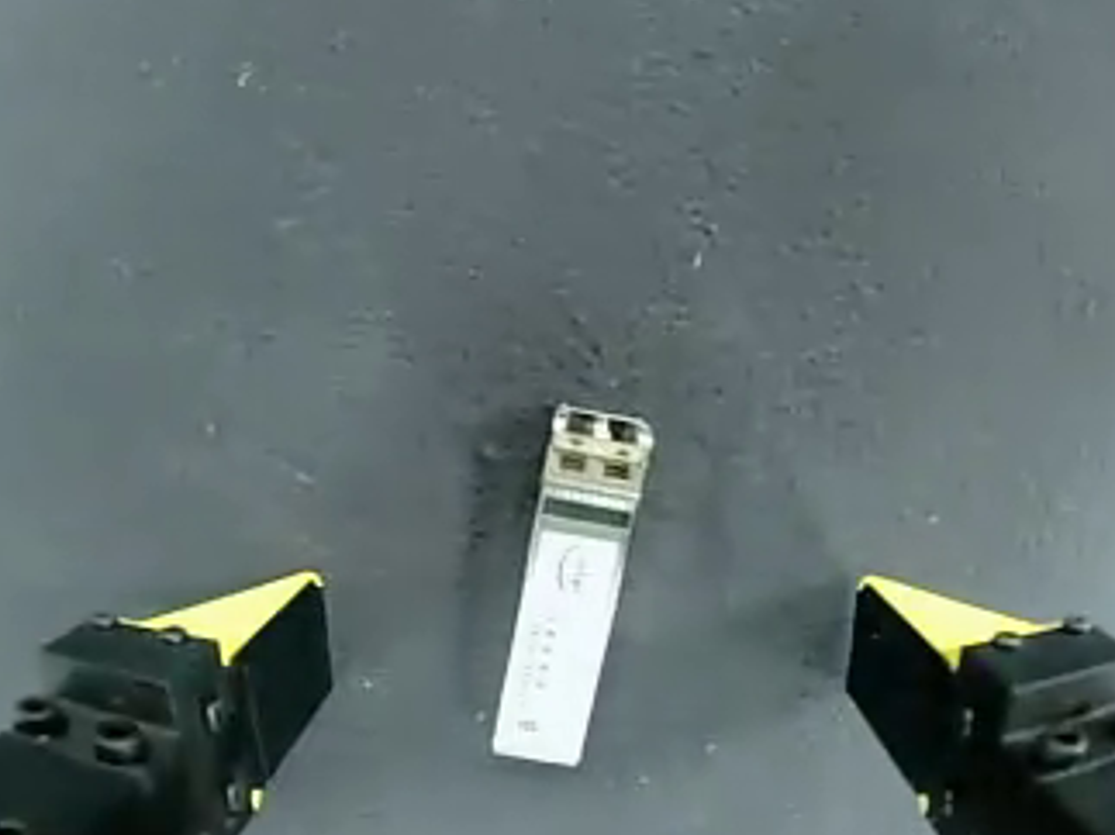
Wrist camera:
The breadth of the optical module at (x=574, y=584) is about 0.6 in.
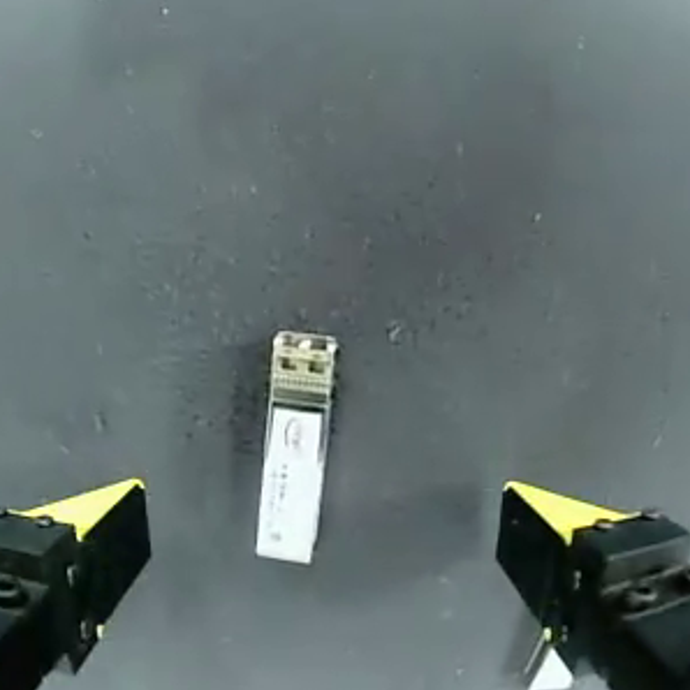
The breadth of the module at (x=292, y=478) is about 0.6 in.
